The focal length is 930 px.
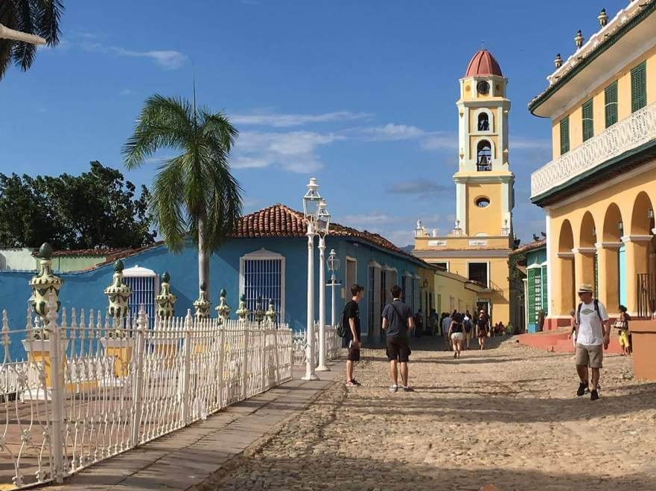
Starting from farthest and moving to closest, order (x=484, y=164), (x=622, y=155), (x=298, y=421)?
(x=484, y=164), (x=622, y=155), (x=298, y=421)

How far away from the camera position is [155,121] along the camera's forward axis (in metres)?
26.3

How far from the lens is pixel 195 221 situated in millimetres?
26357

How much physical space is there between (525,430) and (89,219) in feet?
154

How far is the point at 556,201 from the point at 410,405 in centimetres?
1537

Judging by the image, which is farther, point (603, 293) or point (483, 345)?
point (483, 345)

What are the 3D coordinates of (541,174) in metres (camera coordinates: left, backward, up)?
(-6.11, -26.57, 2.03)

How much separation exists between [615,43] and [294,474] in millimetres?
16479

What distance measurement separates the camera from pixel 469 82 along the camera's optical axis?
55501 millimetres

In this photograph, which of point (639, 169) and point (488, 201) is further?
point (488, 201)

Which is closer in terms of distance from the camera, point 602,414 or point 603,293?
point 602,414

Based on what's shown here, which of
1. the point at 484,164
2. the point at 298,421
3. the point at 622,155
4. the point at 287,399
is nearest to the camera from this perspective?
the point at 298,421

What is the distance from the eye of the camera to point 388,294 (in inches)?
1469

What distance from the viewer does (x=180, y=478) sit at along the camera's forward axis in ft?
20.3

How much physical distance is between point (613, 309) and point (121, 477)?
59.7 feet

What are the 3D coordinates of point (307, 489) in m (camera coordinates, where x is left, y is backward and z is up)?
(0.14, -6.35, -1.67)

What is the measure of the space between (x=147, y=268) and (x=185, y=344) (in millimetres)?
21570

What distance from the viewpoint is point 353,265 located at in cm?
3172

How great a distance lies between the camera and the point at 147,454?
721 cm

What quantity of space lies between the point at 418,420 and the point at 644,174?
11.5 m

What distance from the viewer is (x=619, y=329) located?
20497mm

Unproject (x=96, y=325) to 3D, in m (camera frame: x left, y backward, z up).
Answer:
(1.71, -6.92, -0.59)

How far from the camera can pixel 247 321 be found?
13.4 meters
